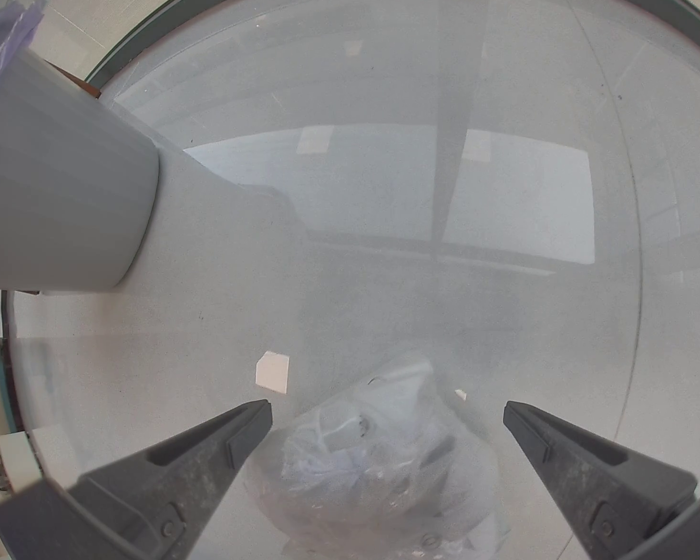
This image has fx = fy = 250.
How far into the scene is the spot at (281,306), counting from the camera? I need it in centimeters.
Roughly 13.1cm from the viewpoint.
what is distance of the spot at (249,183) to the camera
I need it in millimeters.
Maybe 149mm.
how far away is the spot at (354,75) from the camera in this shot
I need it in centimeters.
Looks like 13.5cm.
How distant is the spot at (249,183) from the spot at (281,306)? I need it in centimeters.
Best guess: 8.2cm.
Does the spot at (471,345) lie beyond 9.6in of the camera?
No
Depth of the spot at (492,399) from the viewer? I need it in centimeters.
That's 9.5cm.
